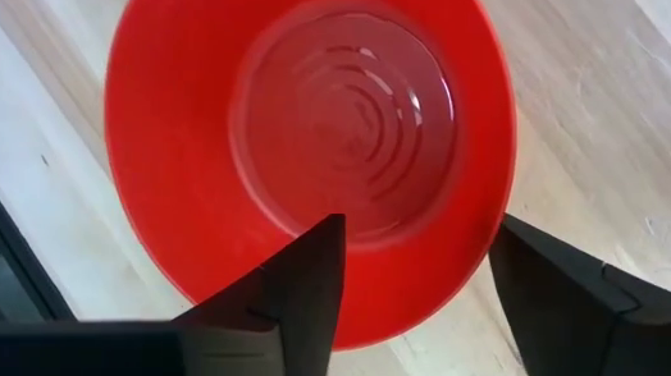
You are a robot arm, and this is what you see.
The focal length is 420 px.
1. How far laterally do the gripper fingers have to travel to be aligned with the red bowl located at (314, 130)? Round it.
Left: 4 centimeters
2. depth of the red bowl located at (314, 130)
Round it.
15 centimeters
